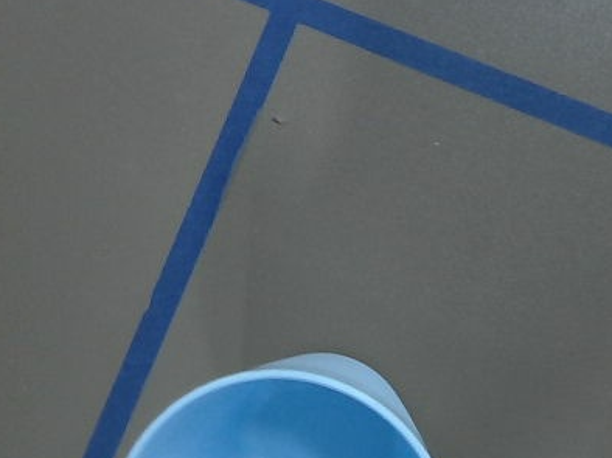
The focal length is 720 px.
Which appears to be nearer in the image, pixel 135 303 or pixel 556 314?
pixel 556 314

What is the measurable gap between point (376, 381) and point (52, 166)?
132 mm

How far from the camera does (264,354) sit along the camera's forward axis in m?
0.240

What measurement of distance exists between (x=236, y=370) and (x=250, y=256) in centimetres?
3.8

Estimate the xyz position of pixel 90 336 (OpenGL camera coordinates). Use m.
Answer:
(-0.073, -0.036, -0.249)

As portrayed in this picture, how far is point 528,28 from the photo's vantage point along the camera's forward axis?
227 millimetres

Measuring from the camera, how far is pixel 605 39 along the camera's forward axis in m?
0.224

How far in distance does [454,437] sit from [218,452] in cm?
7.6

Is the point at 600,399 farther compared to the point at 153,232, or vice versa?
the point at 153,232

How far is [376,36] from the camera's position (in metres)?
0.235

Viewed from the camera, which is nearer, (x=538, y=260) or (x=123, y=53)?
(x=538, y=260)

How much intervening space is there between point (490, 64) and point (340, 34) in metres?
0.050

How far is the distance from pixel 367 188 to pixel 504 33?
6.7cm

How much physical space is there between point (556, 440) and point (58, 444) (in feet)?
0.549

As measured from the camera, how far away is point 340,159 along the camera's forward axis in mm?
237

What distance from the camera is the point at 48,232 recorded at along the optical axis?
0.824ft

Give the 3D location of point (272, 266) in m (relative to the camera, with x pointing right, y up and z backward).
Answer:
(-0.011, -0.012, -0.240)

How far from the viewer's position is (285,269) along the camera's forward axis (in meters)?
0.239

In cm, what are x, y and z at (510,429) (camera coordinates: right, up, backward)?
(6.6, -6.5, -22.9)

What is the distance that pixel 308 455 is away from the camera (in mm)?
234

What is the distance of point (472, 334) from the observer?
23.0 centimetres
